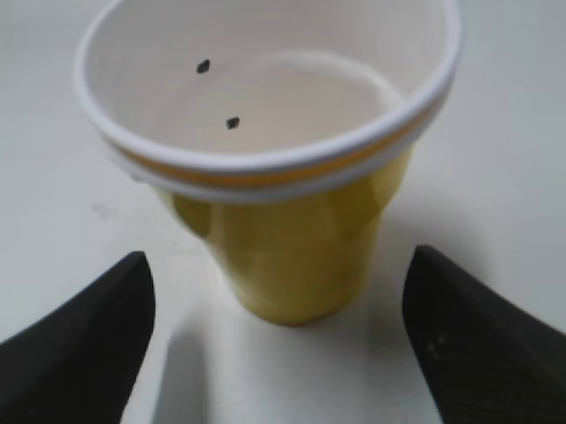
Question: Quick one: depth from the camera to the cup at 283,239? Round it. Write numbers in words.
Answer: Three inches.

